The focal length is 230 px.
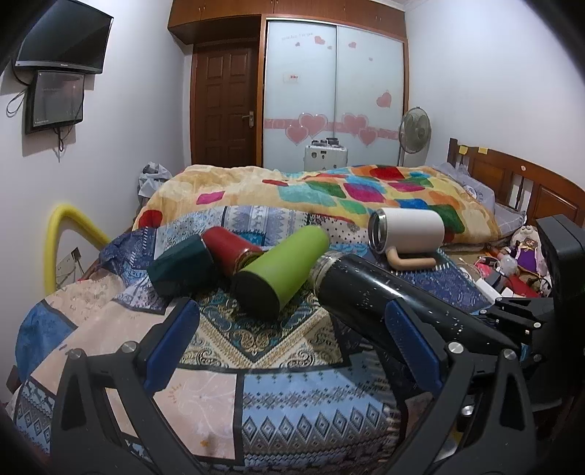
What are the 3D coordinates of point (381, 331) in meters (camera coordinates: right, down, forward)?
(0.067, 0.073, 0.151)

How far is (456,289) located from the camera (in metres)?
0.282

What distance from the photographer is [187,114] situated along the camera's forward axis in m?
2.290

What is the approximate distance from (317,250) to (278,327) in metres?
0.123

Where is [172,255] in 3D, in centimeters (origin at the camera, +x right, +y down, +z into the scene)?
(-15.4, 2.6, 25.7)

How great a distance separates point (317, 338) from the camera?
220mm

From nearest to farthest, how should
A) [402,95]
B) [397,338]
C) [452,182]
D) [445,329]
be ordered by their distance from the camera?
[397,338]
[445,329]
[452,182]
[402,95]

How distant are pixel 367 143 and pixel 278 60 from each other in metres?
1.231

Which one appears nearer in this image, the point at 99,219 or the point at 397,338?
the point at 397,338

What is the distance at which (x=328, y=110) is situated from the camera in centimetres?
192.4

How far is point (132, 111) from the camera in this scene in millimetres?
1226

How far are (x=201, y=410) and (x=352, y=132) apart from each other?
232.8 cm

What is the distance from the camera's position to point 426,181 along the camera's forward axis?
0.985m

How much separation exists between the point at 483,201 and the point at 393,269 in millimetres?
1053

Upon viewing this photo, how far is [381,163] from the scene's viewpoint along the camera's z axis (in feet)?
7.100

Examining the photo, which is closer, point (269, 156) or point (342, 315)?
point (342, 315)

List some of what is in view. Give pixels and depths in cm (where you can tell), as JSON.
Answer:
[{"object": "black cup", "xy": [377, 289], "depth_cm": 16.5}, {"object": "yellow padded rail", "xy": [55, 241]}, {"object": "red cup", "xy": [230, 252], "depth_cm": 28.7}, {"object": "colourful blanket", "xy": [329, 190]}, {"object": "wooden headboard", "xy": [529, 183]}, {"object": "white mug", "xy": [405, 230], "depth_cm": 34.5}]

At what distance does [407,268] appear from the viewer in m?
0.331
